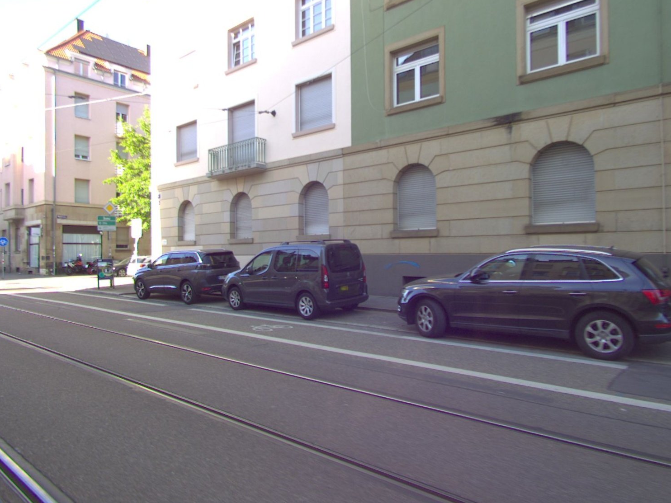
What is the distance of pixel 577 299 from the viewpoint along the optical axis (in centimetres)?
695

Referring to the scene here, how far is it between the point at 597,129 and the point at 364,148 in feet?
20.8

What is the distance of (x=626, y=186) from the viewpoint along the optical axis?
10.0 m

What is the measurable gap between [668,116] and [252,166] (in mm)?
12344

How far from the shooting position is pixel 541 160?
446 inches

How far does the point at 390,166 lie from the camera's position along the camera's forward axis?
13691 millimetres

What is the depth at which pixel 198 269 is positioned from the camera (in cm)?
1345

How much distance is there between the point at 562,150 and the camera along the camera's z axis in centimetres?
1107

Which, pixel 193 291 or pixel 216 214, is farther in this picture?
pixel 216 214

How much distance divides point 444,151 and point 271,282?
5.91m

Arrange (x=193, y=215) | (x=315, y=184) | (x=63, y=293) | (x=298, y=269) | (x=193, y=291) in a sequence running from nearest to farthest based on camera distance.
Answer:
1. (x=298, y=269)
2. (x=193, y=291)
3. (x=315, y=184)
4. (x=63, y=293)
5. (x=193, y=215)

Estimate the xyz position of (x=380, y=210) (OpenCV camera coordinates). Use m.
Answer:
(1.37, -1.22, 13.91)

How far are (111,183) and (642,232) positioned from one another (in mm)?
35872

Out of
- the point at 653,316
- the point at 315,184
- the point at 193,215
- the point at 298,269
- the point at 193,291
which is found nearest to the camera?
the point at 653,316

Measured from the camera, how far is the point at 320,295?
34.1 ft

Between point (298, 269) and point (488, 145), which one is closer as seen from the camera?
point (298, 269)

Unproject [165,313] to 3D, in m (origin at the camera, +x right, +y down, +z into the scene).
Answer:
(-4.33, 1.54, 11.35)

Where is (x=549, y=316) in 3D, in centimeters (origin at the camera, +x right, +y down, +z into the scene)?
(335, 99, 724)

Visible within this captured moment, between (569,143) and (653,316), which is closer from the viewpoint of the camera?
(653,316)

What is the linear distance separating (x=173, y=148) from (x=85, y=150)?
1778 centimetres

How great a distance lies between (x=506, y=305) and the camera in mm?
7609

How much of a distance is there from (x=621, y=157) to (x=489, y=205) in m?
2.99

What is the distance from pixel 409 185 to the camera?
44.7 ft
